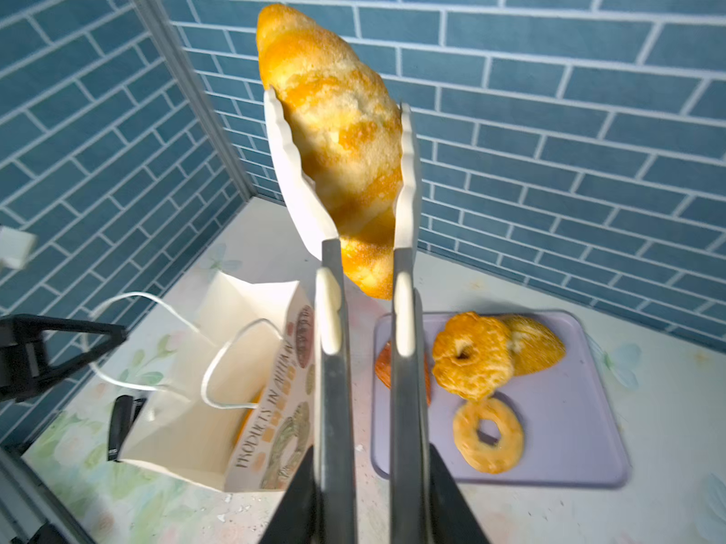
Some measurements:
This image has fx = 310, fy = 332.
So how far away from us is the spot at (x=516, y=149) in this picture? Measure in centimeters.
Close to 46.6 centimeters.

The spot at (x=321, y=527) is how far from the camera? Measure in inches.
About 2.4 inches from the camera.

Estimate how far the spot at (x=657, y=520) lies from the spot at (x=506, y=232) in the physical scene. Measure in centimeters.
I'd say 45.3 centimeters.

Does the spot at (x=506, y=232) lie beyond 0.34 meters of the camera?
Yes

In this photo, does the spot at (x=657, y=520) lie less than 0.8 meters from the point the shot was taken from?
Yes

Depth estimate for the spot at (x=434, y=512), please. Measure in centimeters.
It's 6.2 centimeters away.

